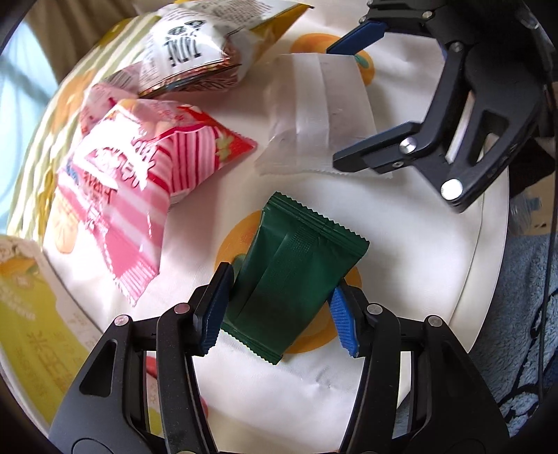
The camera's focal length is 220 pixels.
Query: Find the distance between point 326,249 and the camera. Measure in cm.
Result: That's 9.8 centimetres.
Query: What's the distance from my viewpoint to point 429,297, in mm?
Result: Roughly 119 millimetres.
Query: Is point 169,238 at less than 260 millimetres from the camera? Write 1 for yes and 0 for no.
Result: 1
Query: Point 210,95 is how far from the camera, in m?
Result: Depth: 0.160 metres.
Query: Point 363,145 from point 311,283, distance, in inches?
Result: Roughly 3.2 inches.
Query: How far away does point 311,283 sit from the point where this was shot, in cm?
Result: 10.0 centimetres.
